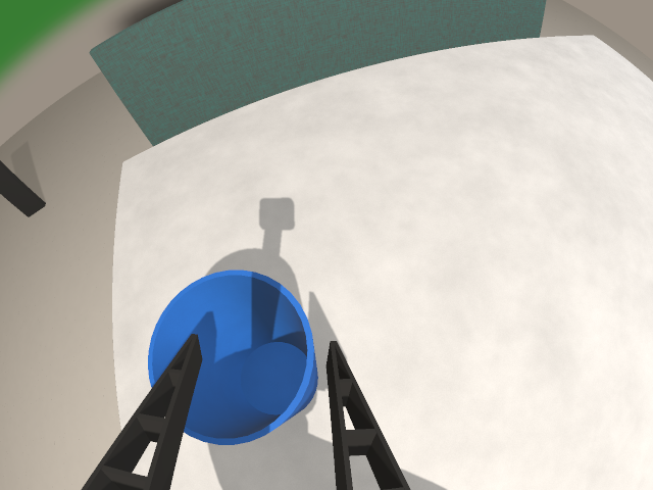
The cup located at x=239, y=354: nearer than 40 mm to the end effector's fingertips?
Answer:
no
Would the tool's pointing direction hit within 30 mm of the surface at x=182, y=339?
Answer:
no
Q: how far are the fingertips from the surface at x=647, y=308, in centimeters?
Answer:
roughly 34.0 cm
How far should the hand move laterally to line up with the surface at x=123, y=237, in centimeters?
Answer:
It comes to 18.3 cm left.
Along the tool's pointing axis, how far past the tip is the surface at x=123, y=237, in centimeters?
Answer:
The surface at x=123, y=237: 19.7 cm.
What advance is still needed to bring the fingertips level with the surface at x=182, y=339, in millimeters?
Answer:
21 mm in the pointing direction.
